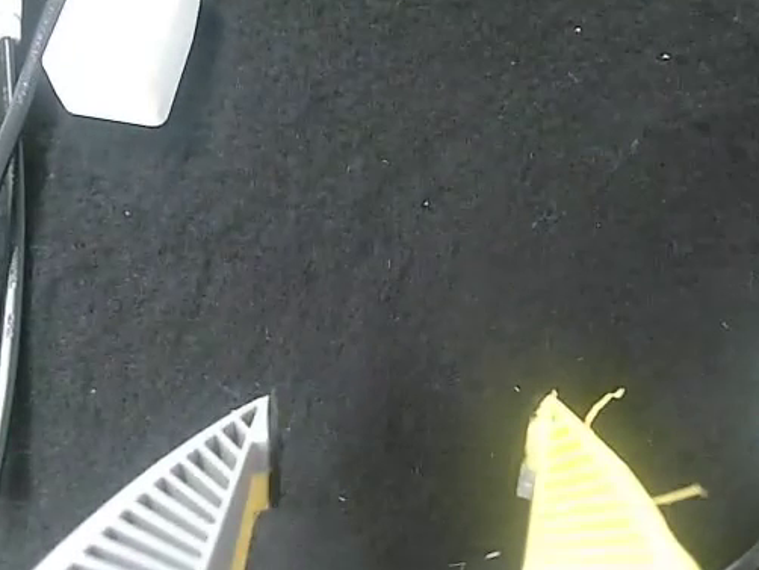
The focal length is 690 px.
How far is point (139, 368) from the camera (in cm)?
18.3
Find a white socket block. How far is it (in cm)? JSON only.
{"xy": [123, 37], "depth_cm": 19.0}
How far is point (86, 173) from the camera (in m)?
0.20
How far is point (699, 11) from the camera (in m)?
0.22
